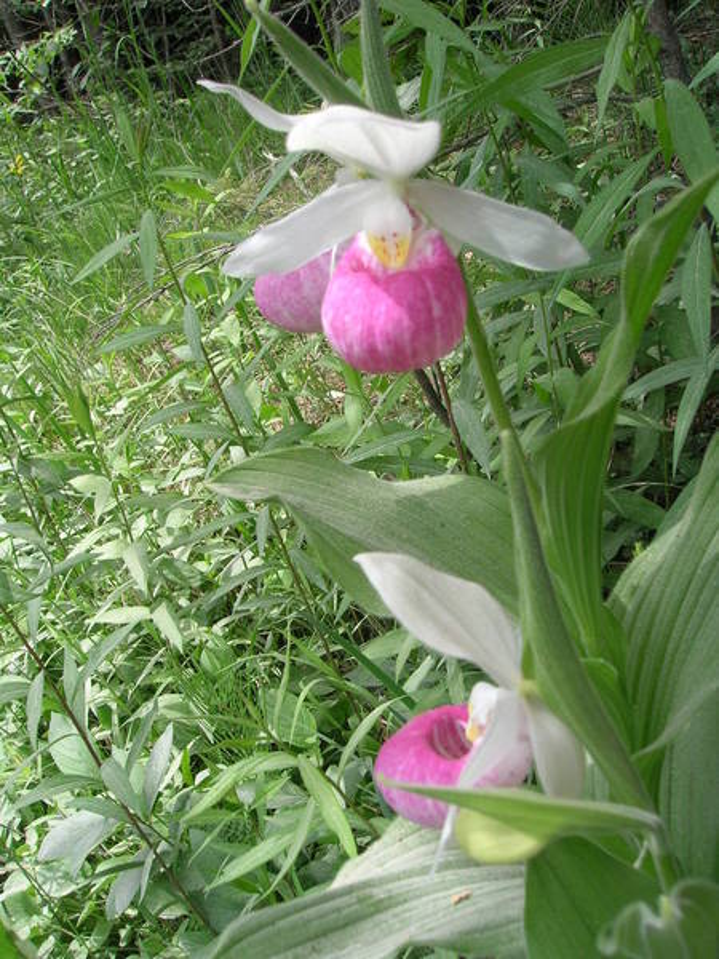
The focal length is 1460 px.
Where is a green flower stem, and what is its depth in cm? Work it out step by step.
Location: (486, 362)
Opposite edges: (460, 262), (504, 430)
Size in the image = sqrt((504 - 460)^2 + (430 - 262)^2) = 174 px
Actual size: about 4.5 cm
Depth = focal length * actual size / size in the image = 1460 * 4.5 / 174 = 37.8 cm
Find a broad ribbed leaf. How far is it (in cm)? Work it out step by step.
Location: (560, 643)
Opposite edges: (502, 435), (620, 799)
Size in the image = sqrt((620 - 502)^2 + (799 - 435)^2) = 383 px
Actual size: about 8.4 cm
Depth = focal length * actual size / size in the image = 1460 * 8.4 / 383 = 32.0 cm
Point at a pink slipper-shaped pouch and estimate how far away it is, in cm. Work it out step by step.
Location: (438, 763)
Opposite edges: (374, 774), (529, 747)
Size in the image = sqrt((529 - 374)^2 + (774 - 747)^2) = 157 px
Actual size: about 3.7 cm
Depth = focal length * actual size / size in the image = 1460 * 3.7 / 157 = 34.4 cm
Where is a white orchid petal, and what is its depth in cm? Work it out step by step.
Location: (499, 227)
Opposite edges: (408, 191), (585, 261)
Size in the image = sqrt((585 - 408)^2 + (261 - 191)^2) = 190 px
Actual size: about 4.8 cm
Depth = focal length * actual size / size in the image = 1460 * 4.8 / 190 = 36.9 cm
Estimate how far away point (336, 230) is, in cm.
38.7
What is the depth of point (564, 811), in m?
0.291
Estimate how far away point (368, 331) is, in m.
0.356
